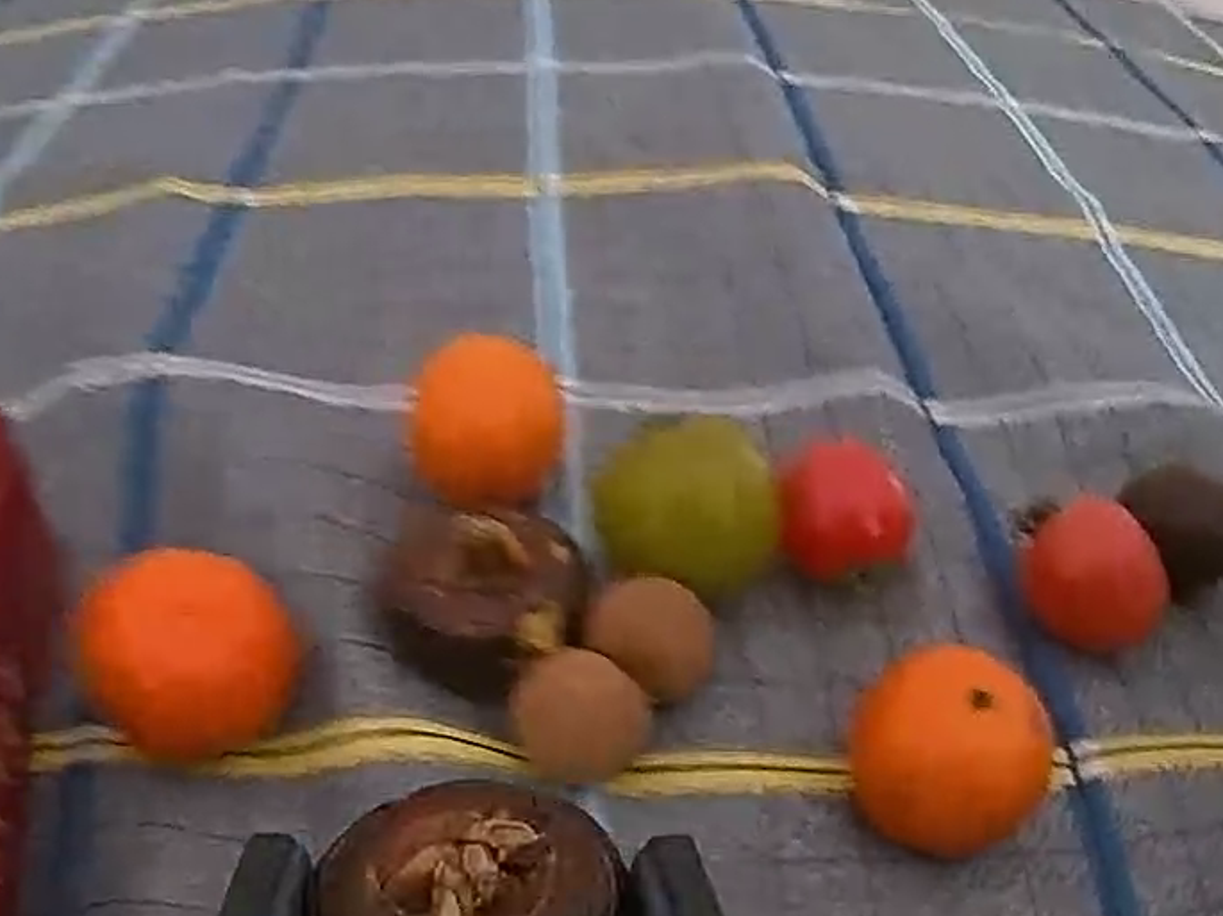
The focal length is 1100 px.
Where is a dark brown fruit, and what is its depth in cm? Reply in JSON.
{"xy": [475, 595], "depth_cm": 20.7}
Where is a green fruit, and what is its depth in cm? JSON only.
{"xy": [682, 499], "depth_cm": 21.2}
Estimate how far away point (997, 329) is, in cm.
29.1
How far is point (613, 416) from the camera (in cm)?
26.7
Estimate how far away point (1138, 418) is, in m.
0.264
